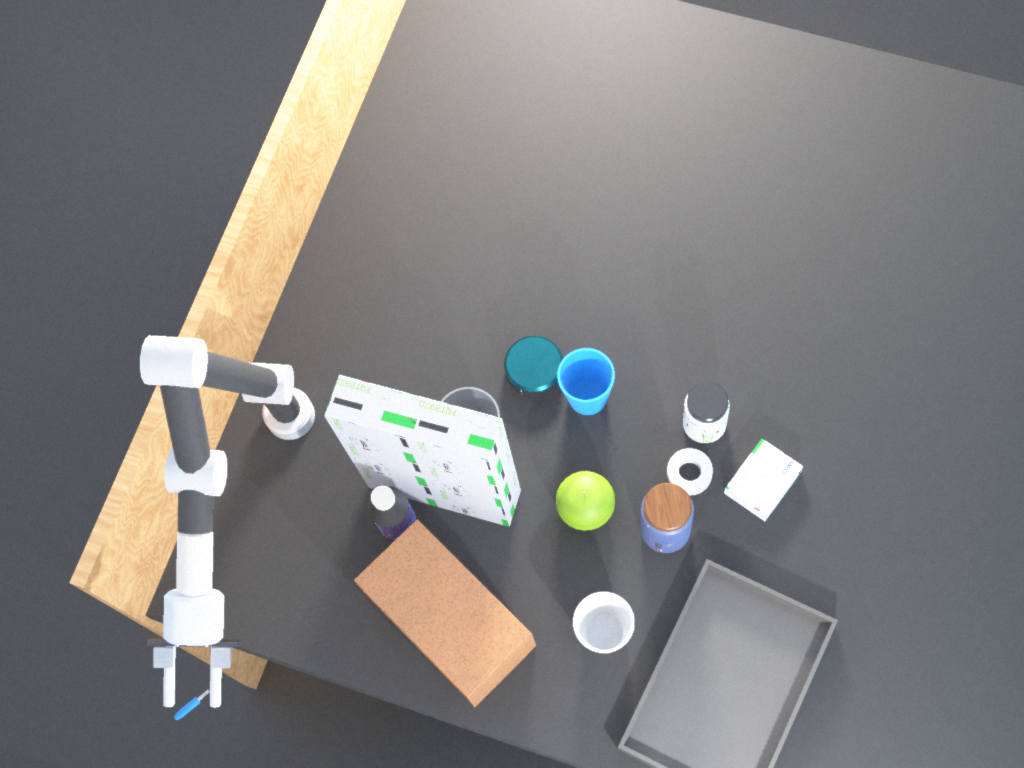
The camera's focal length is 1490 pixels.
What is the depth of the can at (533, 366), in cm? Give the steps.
Physical span ≈ 8.9 cm
Edge pixels: (533, 336), (533, 397)
Span in pixels = 397 - 336 = 61 px
Distance from the camera = focal length · physical span / span in pixels = 1490 · 8.9 / 61 = 217.4 cm
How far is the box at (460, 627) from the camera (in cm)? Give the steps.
Physical span ≈ 23.0 cm
Edge pixels: (384, 551), (507, 674)
Span in pixels = √((507 - 384)² + (674 - 551)²) = 174 px
Distance from the camera = focal length · physical span / span in pixels = 1490 · 23.0 / 174 = 197.0 cm
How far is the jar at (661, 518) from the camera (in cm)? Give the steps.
Physical span ≈ 6.6 cm
Edge pixels: (641, 518), (692, 518)
Span in pixels = 692 - 641 = 51 px
Distance from the camera = focal length · physical span / span in pixels = 1490 · 6.6 / 51 = 192.8 cm
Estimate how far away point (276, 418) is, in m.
2.093
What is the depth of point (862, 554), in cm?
201.8
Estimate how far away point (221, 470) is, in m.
1.734
